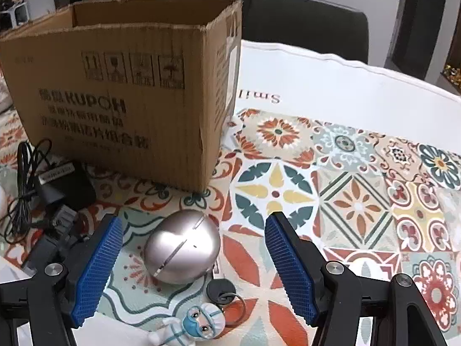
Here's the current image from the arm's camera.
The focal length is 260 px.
more distant: the small figure keychain or the silver egg ... the silver egg
more distant: the tablecloth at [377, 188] or the open cardboard box ... the tablecloth
the silver egg physical width ... 51 millimetres
